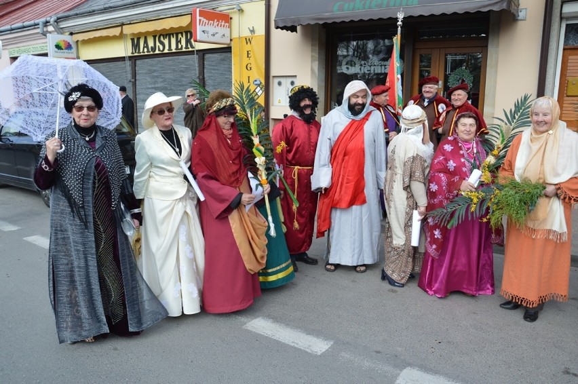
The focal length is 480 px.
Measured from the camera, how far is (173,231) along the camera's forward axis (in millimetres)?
3689

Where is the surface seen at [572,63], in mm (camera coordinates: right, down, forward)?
(4237, -1918, 7121)

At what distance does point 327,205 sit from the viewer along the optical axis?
4844 millimetres

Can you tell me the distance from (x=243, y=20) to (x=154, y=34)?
10.7 ft

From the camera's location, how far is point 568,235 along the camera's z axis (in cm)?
366

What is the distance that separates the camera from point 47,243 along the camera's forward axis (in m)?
5.93

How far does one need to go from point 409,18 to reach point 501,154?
15.6 ft

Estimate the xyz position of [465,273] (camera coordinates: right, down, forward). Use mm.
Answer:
(1543, 717, 4184)

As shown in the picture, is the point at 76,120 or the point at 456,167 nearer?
the point at 76,120

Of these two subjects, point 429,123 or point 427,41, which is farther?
point 427,41

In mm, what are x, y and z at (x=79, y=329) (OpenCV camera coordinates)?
(-1456, 952, 3309)

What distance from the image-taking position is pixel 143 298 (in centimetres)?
354

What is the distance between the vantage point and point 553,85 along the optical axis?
23.8ft

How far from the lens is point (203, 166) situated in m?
3.71

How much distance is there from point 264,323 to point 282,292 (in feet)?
2.22

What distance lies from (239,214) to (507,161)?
2.20m

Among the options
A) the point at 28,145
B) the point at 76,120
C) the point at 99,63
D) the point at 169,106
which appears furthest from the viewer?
the point at 99,63

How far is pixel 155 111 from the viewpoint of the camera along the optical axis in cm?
369

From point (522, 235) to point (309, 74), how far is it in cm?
651

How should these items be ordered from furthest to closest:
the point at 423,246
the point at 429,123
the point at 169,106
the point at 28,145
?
the point at 28,145
the point at 429,123
the point at 423,246
the point at 169,106

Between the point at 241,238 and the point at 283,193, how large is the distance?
130 cm

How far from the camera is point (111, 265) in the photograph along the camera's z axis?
3.35 metres

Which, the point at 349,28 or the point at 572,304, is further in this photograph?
the point at 349,28
